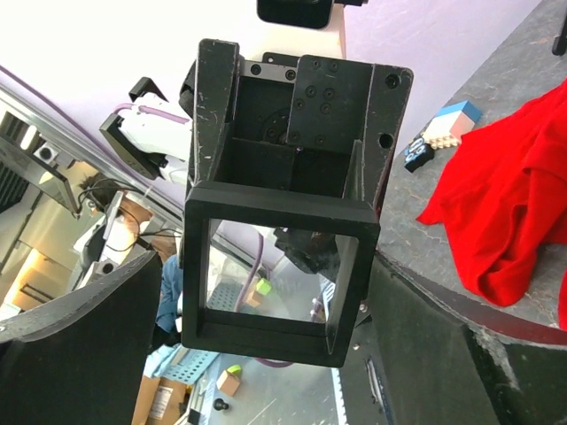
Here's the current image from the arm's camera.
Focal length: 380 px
What's the distance between the point at (229, 271) and the point at (535, 234)? (in millimetres)
724
Depth-wise, how much farther is the point at (555, 204) than the point at (268, 216)? (in millimetres)
208
Of the point at (514, 100) and the point at (229, 271), which sits deeper in the scene?
point at (229, 271)
The point at (535, 234) is it farther from camera than the point at (396, 240)? (yes/no)
No.
what is distance of the point at (453, 397) to the camera
(in millimetres)
80
